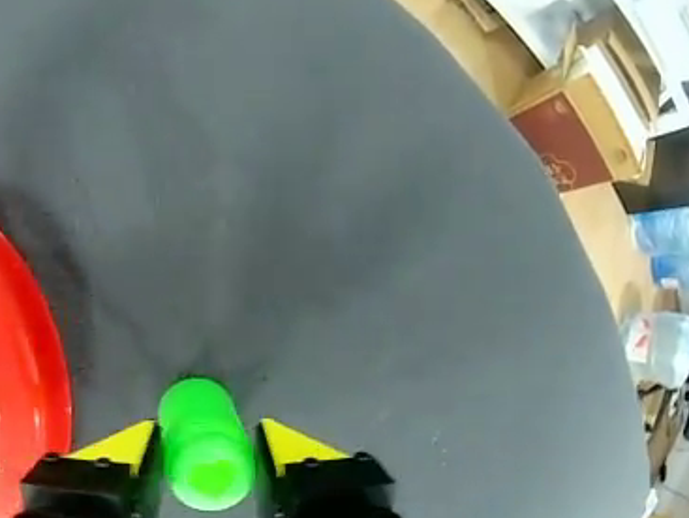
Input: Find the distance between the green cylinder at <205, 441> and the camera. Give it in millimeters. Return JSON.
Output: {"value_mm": 89}
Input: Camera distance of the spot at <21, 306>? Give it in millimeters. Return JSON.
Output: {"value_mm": 102}
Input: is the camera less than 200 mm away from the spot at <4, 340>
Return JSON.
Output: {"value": true}
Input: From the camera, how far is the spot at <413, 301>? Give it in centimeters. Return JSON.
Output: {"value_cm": 16.5}
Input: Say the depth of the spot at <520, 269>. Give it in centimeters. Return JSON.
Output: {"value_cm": 18.7}
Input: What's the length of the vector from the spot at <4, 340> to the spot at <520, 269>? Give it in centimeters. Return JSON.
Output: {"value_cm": 22.2}
